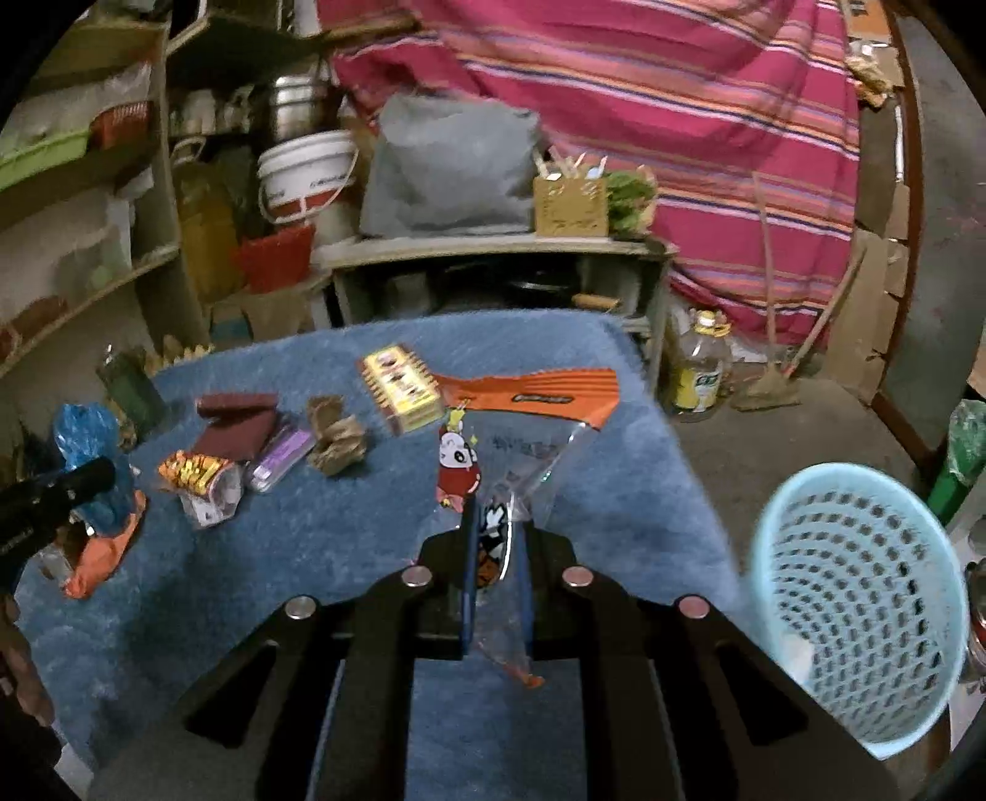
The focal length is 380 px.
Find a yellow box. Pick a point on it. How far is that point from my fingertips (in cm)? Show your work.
Where the fingertips would meet: at (498, 509), depth ≈ 12.9 cm
Yellow box: at (401, 386), depth ≈ 33.6 cm
Ahead = object depth - fingertip depth = 33.6 - 12.9 = 20.7 cm
Right of the fingertips ≈ -8.6 cm
Down from the fingertips ≈ -5.4 cm
Straight-line distance = √(ahead² + right² + down²) = √(20.7² + (-8.6)² + (-5.4)²) = 23.1 cm
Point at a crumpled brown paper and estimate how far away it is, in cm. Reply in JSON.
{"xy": [336, 435], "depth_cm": 27.7}
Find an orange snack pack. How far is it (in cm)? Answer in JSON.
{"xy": [198, 475], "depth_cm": 23.2}
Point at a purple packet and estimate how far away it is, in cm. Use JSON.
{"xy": [281, 453], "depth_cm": 28.6}
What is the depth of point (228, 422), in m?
0.301
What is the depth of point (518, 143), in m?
0.664
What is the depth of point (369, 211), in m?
0.892
